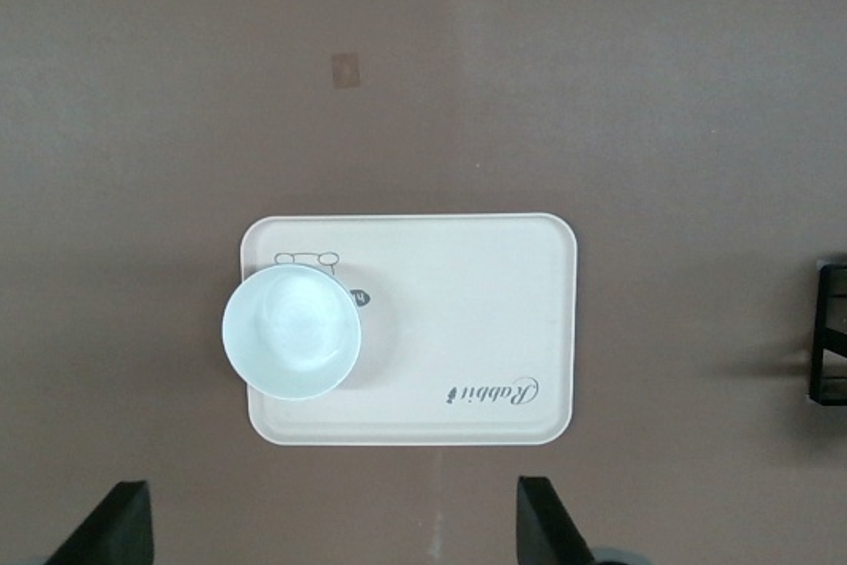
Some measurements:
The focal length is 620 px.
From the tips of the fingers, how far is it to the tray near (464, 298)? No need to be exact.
about 42 cm
